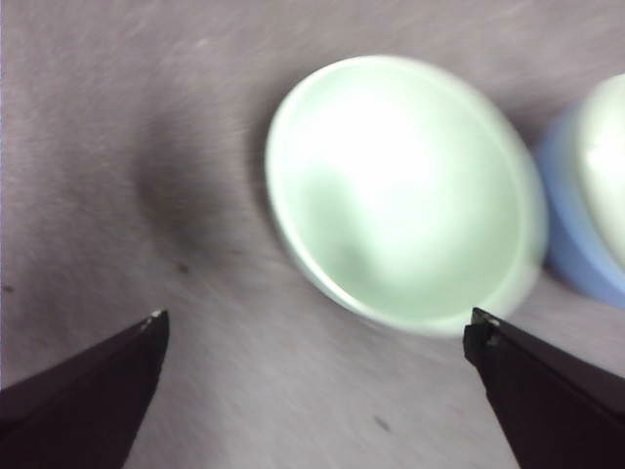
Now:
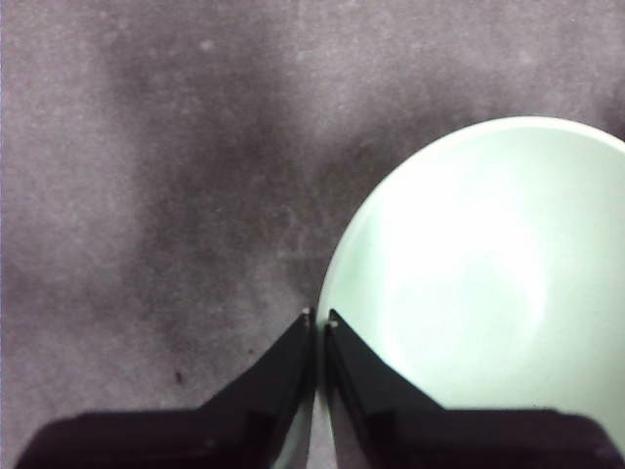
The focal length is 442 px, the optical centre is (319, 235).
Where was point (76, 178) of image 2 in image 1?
[105, 123]
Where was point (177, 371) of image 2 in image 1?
[181, 267]
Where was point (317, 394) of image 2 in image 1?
on the gripper
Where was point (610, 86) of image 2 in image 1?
[492, 94]
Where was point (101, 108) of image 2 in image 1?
[125, 78]
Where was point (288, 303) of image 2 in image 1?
[267, 223]
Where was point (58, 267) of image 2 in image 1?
[88, 185]
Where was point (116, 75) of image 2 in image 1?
[138, 57]
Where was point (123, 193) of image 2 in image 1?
[141, 137]
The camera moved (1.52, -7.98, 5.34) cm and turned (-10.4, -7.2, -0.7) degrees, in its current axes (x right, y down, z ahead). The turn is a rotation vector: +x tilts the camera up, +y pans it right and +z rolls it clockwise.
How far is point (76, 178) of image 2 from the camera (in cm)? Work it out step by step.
Same point in image 1: (105, 123)
Lens distortion: small
Without the rotation = (105, 123) rotated by (10.4, 7.2, 0.7) degrees = (161, 39)
Disparity in y = 39 - 178 = -139 px
Pixels from centre = 39 - 235 = -196 px
Depth = (focal length · move down - pixels from centre · move ahead) / disparity = (442 · (-7.98) - (-196) · 5.34) / (-139) = (-3527.16 - (-1046.64)) / (-139) = -2480.52 / (-139) = 17.8 cm
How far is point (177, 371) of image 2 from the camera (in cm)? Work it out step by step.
Same point in image 1: (181, 267)
Lens distortion: small
Without the rotation = (181, 267) rotated by (10.4, 7.2, 0.7) degrees = (240, 185)
Disparity in y = 185 - 371 = -186 px
Pixels from centre = 185 - 235 = -50 px
Depth = (focal length · move down - pixels from centre · move ahead) / disparity = (442 · (-7.98) - (-50) · 5.34) / (-186) = (-3527.16 - (-267)) / (-186) = -3260.16 / (-186) = 17.5 cm
